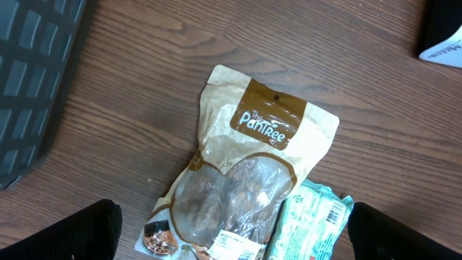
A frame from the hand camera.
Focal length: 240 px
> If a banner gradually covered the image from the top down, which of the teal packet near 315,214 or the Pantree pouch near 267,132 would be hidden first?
the Pantree pouch
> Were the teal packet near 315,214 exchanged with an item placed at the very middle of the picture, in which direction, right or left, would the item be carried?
right
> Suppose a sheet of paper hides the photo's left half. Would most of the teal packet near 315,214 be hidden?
no
